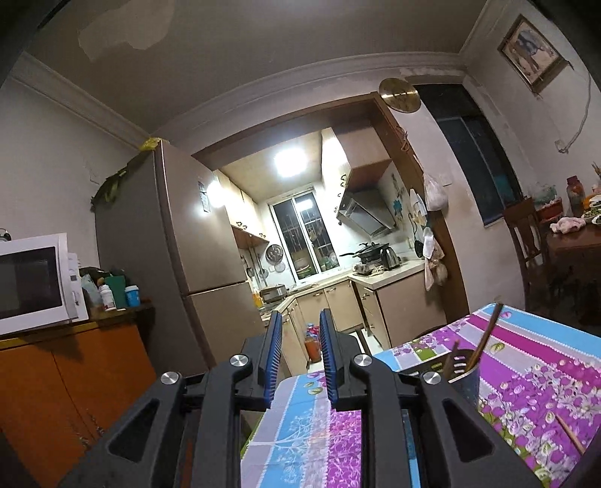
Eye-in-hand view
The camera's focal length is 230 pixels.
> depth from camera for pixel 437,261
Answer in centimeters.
138.8
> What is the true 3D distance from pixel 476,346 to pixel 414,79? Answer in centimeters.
215.8
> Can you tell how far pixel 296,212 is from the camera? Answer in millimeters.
3770
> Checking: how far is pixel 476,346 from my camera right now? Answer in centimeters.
42.3
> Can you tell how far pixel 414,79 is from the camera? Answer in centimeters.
143.6
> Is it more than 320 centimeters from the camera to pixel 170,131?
no
